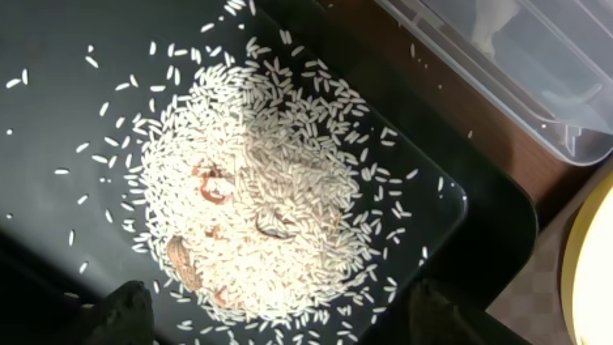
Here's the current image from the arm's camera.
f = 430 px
What's the depth to pixel (72, 258)? Reply in plain English.
Pixel (72, 258) is at a depth of 19.8 cm.
distance from pixel (511, 88) to pixel (279, 262)? Reply in plain English.
The distance of pixel (511, 88) from pixel (279, 262) is about 14.4 cm.
What's the 3D distance pixel (279, 231) to pixel (72, 258)? Reply in plain English.
The vector from pixel (279, 231) to pixel (72, 258) has a length of 10.0 cm.
How far off is pixel (158, 218) from whoever took this picture? Reply in plain English.
Pixel (158, 218) lies at roughly 20.0 cm from the camera.
Tell me the distance between the camera and pixel (511, 88). Reply in plain English.
In camera coordinates, pixel (511, 88) has a depth of 21.5 cm.
Need depth of pixel (279, 231) from the camera. Reply in plain English.
Pixel (279, 231) appears at a camera distance of 20.8 cm.
Guess how far pixel (516, 191) is from the lens. Reply in plain English.
The range from the camera to pixel (516, 191) is 19.0 cm.
